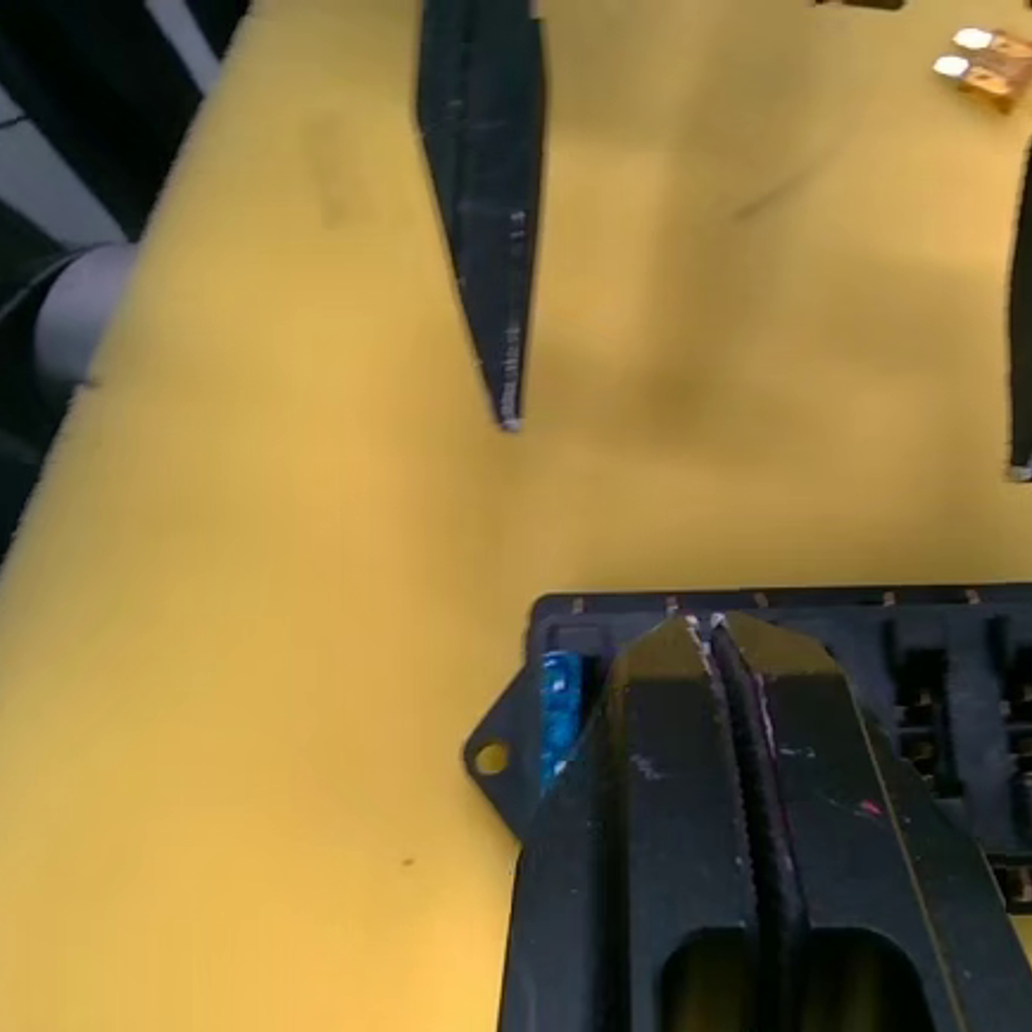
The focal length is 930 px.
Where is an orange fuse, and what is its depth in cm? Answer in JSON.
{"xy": [988, 65], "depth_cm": 19.4}
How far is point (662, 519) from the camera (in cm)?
16.3
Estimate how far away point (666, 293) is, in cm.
17.8
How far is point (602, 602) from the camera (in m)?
0.14
